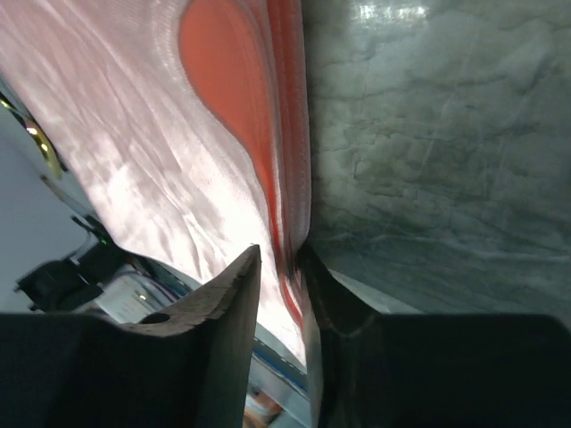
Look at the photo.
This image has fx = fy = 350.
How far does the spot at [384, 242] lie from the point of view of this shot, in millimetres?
109 mm.
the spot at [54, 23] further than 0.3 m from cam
No.
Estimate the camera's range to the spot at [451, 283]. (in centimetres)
10.2 cm.
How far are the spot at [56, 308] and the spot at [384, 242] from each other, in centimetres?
57.4 cm.
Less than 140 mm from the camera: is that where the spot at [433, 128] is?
Yes.
